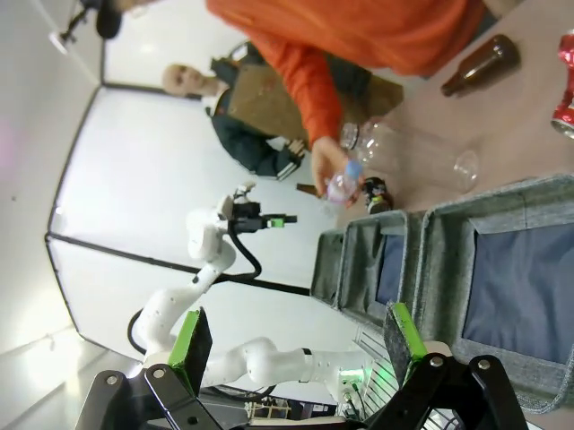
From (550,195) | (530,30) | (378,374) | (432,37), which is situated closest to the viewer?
(550,195)

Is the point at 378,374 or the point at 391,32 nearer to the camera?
the point at 391,32

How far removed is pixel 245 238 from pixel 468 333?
1.169 meters

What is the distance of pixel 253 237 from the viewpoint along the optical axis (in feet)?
4.870

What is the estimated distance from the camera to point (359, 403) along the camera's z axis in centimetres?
90.9

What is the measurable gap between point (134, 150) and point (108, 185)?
0.214m

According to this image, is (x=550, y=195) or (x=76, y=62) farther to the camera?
(x=76, y=62)

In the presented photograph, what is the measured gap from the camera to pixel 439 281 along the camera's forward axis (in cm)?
44.4

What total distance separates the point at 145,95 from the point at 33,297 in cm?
144.0

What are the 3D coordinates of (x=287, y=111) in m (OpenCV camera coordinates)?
(0.000, -0.467, 1.341)

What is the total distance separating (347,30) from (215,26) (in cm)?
106.5

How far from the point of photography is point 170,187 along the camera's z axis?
1473mm

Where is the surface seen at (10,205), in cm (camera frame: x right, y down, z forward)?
(-153.3, -8.7, 134.4)

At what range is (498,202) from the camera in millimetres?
355

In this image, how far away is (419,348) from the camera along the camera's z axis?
0.100m

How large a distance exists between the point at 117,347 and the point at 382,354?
1551 mm

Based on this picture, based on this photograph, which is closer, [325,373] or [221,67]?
[325,373]

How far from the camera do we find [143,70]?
5.287 feet

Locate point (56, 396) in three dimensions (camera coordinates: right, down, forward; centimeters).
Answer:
(-160.6, 122.2, 163.5)

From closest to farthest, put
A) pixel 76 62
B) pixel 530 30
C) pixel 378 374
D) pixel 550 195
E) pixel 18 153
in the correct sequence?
pixel 550 195, pixel 530 30, pixel 378 374, pixel 18 153, pixel 76 62

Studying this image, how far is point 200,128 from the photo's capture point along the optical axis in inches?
61.10

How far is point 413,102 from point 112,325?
1.791 m

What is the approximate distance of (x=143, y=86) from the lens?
1710 mm
